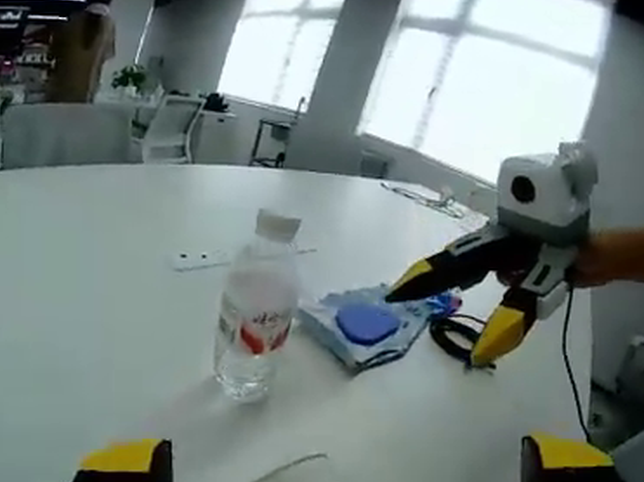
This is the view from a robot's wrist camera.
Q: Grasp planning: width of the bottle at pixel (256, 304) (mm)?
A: 60
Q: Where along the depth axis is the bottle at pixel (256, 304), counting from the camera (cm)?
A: 26.6
